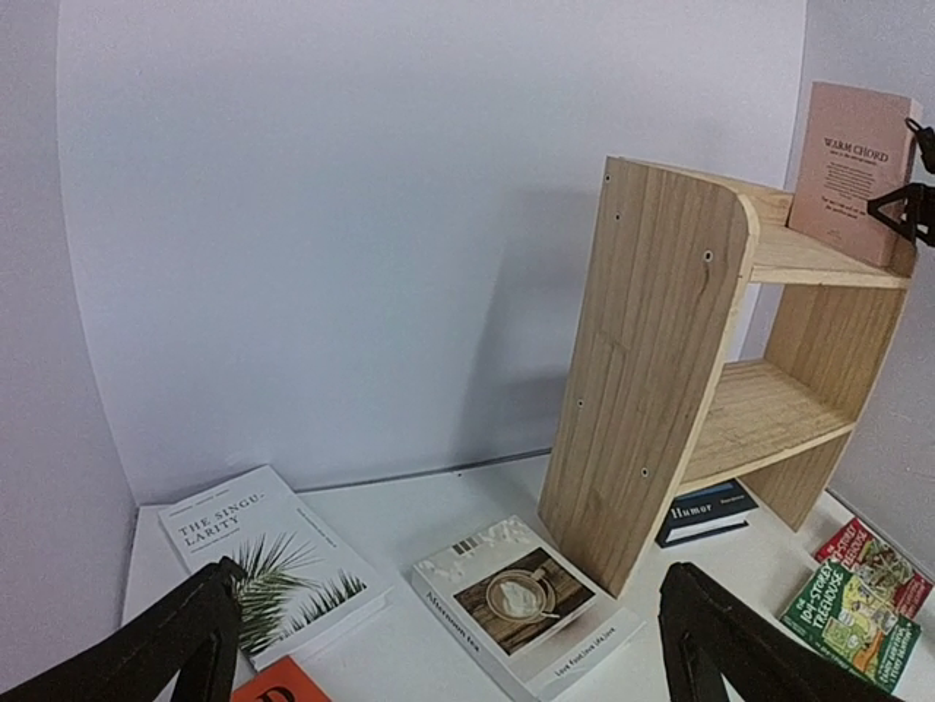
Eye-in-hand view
the orange book @ (284, 680) L/R of the fingertips = left
forward end effector travel left to the orange book @ (284, 680) (cm) = 14.0
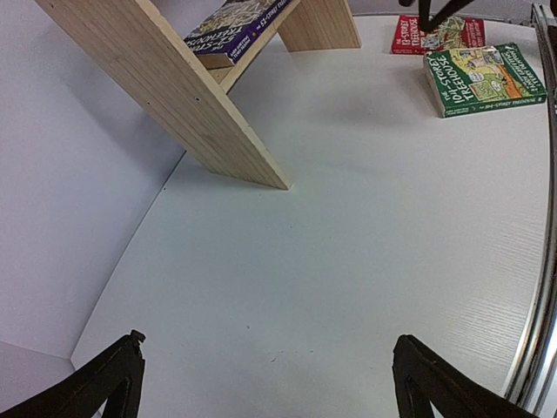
the purple book @ (224, 35) L/R of the fingertips = left
forward end effector travel left to the purple book @ (224, 35) (cm) = 34.2
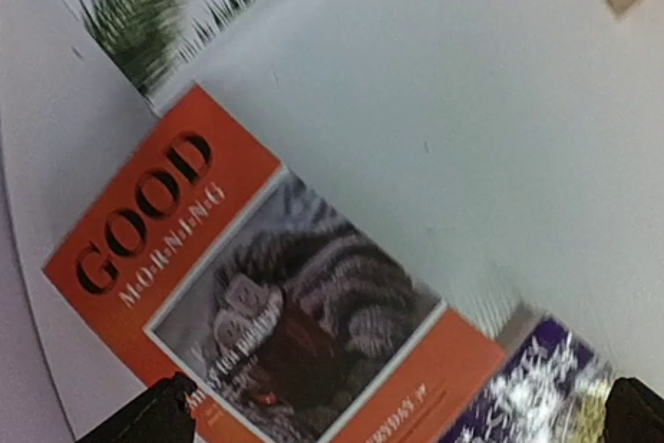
the orange book @ (210, 267) L/R of the fingertips = left
forward end effector travel left to the orange book @ (210, 267) (cm) = 16.9
